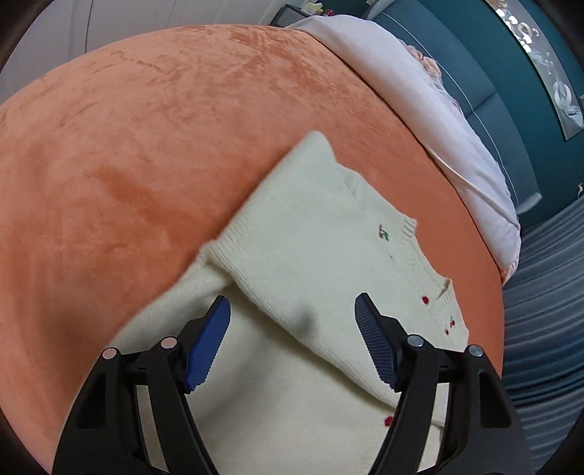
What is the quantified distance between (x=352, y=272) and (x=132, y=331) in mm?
162

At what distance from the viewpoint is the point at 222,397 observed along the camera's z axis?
0.103 m

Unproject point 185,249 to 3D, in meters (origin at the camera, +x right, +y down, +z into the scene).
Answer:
(-0.070, 0.007, 0.136)

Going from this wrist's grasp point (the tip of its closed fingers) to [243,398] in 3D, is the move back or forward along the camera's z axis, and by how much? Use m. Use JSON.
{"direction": "back", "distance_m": 0.022}

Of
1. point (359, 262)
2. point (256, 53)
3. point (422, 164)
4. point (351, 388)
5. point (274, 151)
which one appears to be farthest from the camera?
point (422, 164)

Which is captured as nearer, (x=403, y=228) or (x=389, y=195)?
(x=403, y=228)

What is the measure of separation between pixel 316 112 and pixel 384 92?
0.451 metres

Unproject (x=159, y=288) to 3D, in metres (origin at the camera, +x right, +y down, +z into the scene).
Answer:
(-0.081, 0.030, 0.118)

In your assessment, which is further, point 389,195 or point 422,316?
point 389,195

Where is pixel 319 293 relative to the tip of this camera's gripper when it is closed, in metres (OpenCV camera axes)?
(0.019, 0.002, 0.020)

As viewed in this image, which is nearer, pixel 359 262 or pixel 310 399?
pixel 310 399

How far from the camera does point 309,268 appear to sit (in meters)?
0.153

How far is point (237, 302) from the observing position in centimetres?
13.2

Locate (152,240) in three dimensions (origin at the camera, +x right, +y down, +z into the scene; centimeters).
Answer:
(-9.0, 0.1, 12.5)

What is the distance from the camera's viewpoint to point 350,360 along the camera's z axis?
139 millimetres

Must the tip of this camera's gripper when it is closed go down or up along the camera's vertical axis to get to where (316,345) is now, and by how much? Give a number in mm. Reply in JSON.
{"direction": "down", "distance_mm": 34}

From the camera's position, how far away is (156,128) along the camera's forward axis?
14.9 centimetres

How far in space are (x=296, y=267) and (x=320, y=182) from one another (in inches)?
3.23

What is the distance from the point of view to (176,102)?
167 millimetres

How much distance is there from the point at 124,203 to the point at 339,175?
0.613 ft

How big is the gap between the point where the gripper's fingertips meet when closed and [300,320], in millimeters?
18

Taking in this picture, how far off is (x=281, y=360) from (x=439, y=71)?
4.888 ft

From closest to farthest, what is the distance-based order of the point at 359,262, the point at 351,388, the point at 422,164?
the point at 351,388
the point at 359,262
the point at 422,164

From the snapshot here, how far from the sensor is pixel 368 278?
18.8 cm

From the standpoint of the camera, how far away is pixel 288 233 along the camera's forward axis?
15.3 cm

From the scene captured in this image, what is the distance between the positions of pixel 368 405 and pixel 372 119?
1.647ft

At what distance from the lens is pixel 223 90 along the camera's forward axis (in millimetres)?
207
